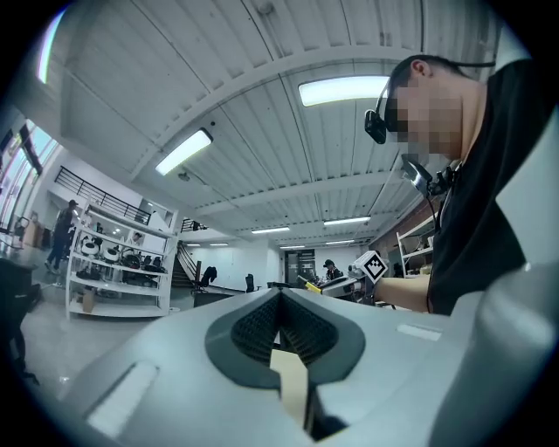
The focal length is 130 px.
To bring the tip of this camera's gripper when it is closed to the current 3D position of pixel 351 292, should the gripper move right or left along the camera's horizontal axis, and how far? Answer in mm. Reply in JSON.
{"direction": "right", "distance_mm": 197}

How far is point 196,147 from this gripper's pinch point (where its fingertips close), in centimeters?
175.0

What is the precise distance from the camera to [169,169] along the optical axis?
5.001 feet

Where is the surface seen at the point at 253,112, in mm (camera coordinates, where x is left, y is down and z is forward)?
(285, -1283, 1247)

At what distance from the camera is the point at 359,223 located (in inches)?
161.10

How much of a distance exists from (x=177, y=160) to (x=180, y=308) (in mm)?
3679

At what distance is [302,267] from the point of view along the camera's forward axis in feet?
16.63

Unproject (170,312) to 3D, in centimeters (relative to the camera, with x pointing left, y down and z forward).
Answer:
(231.1, 193.5, 201.3)

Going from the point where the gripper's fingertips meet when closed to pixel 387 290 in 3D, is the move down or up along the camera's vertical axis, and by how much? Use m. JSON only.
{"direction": "down", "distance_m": 0.145}

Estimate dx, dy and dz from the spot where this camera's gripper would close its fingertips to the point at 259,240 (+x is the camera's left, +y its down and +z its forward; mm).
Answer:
(730, 659, 4960)

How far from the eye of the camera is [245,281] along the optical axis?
4.80 metres

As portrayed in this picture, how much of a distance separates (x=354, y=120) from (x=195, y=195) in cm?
346.7

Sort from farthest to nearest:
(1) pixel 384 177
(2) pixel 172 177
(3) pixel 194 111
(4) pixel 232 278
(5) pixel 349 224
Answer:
1. (4) pixel 232 278
2. (5) pixel 349 224
3. (2) pixel 172 177
4. (1) pixel 384 177
5. (3) pixel 194 111

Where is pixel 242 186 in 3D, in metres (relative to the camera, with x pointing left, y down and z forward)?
(0.746, -0.750, 2.623)

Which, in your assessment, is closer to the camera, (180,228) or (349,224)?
(180,228)

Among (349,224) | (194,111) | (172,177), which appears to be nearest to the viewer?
(194,111)

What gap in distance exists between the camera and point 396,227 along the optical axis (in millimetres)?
3510

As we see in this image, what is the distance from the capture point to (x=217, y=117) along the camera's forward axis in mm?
1262

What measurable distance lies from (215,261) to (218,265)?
0.879 ft

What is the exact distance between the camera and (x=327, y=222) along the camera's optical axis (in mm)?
3319

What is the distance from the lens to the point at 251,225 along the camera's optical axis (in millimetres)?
4676

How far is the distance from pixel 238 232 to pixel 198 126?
4.01 metres

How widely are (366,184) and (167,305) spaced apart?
4975 millimetres

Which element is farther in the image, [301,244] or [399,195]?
[301,244]

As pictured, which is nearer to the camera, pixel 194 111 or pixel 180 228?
pixel 194 111

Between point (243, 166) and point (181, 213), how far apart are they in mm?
2446

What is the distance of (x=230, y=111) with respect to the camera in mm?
1211
